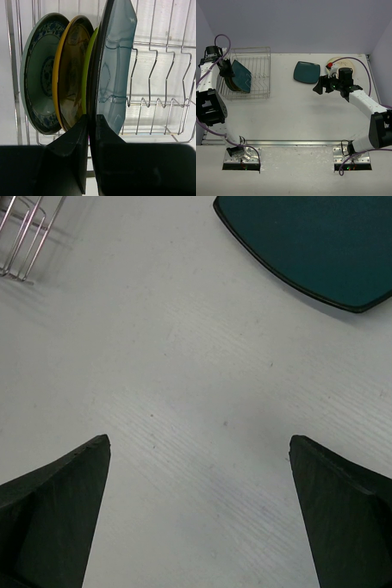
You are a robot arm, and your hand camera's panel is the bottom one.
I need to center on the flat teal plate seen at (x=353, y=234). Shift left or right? Right
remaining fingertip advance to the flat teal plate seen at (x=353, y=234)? Roughly 17.0 cm
